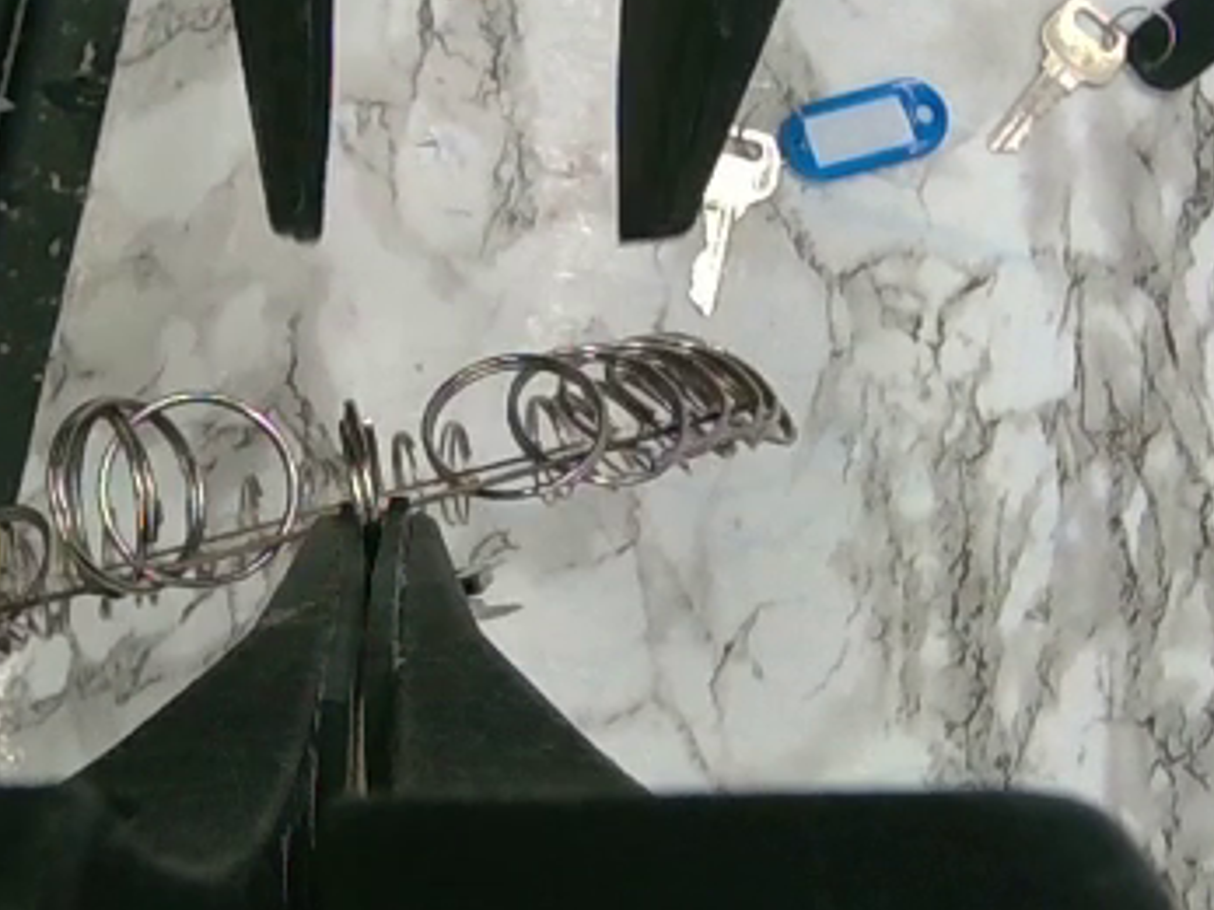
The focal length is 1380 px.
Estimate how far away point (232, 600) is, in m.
0.35
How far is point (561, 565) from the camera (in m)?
0.36
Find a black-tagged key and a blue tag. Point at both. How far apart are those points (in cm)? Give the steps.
Black-tagged key: at (1201, 26), depth ≈ 38.9 cm
Blue tag: at (883, 127), depth ≈ 37.9 cm
Difference across the image ≈ 10.0 cm
Depth difference = 38.9 − 37.9 = 1.0 cm
Distance = √(difference across the image² + depth difference²) = √(10.0² + 1.0²) = 10.0 cm
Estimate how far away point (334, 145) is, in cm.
36.9
